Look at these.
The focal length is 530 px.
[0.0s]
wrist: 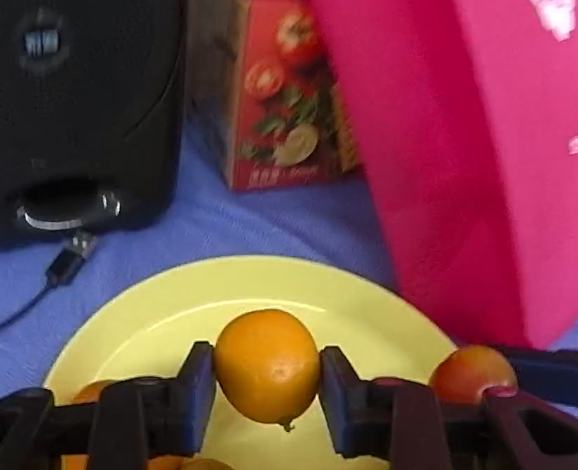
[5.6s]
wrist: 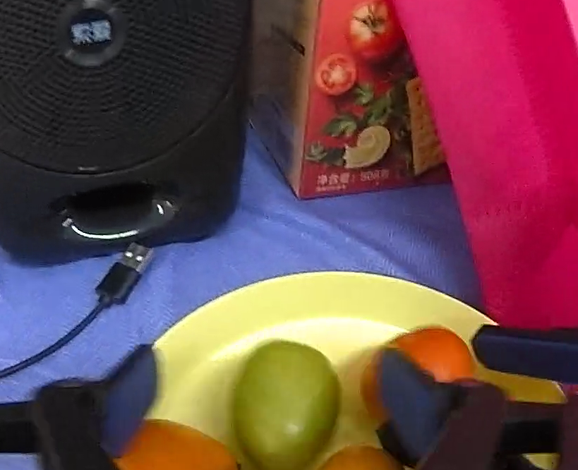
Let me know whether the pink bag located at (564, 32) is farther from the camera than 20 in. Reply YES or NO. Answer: NO.
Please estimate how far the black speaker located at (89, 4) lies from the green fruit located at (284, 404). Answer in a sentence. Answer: Taking depth into account, the black speaker located at (89, 4) and the green fruit located at (284, 404) are 6.3 in apart.
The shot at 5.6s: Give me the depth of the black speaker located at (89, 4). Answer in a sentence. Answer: The black speaker located at (89, 4) has a depth from the camera of 6.6 in.
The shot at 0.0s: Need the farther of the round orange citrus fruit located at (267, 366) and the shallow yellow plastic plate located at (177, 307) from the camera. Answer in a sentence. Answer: Of the round orange citrus fruit located at (267, 366) and the shallow yellow plastic plate located at (177, 307), the one with the larger depth is the shallow yellow plastic plate.
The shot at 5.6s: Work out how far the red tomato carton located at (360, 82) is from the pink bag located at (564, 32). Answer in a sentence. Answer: As the crow flies, the red tomato carton located at (360, 82) to the pink bag located at (564, 32) is 4.5 in.
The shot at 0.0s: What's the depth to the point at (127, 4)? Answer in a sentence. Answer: In camera coordinates, the point at (127, 4) has a depth of 7.9 in.
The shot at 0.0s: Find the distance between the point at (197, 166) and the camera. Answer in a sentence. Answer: The z-distance from the camera to the point at (197, 166) is 12.8 in.
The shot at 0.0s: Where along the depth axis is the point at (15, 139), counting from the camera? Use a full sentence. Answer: The distance from the camera to the point at (15, 139) comes out to 8.5 in.
